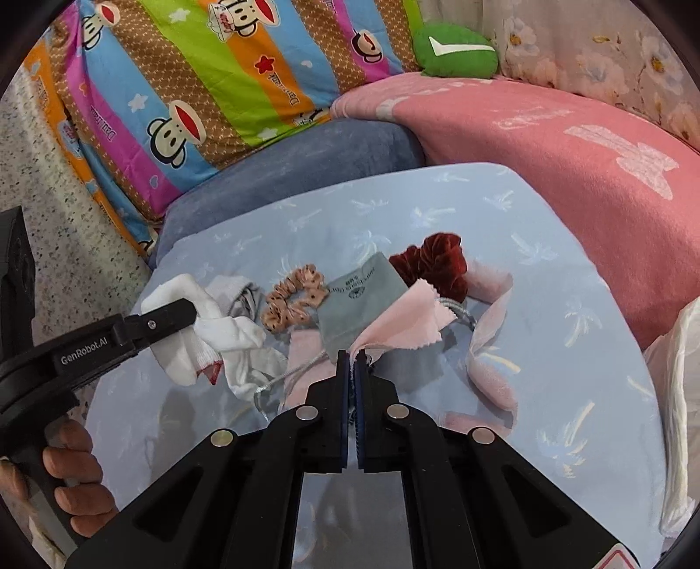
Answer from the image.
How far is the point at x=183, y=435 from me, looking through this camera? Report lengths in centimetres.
around 19.0 centimetres
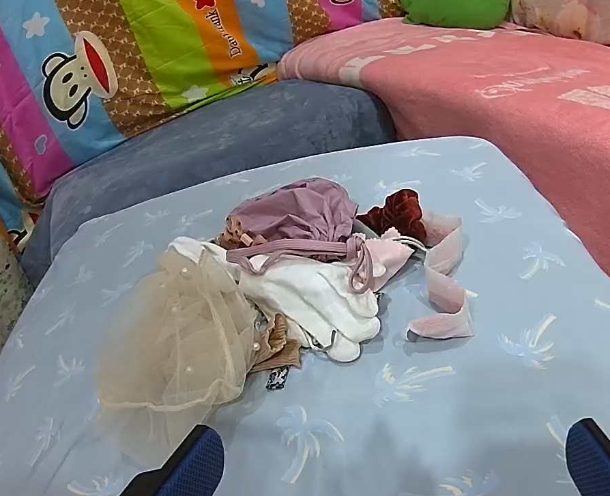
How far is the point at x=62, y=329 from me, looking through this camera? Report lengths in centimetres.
around 42.4 centimetres
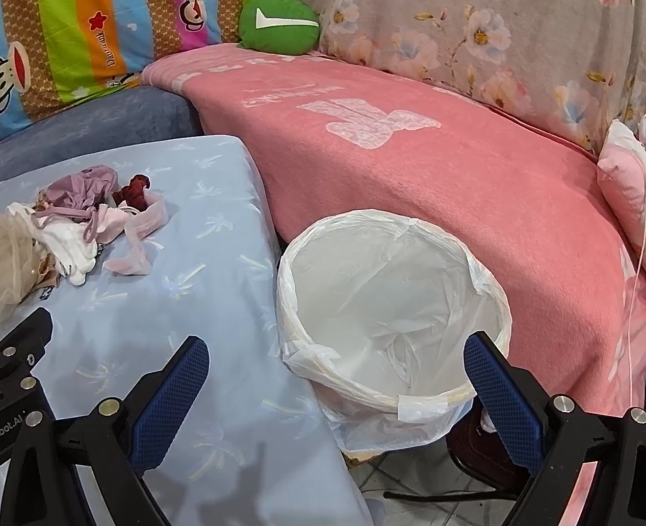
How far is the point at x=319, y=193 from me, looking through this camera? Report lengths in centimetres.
around 51.8 centimetres
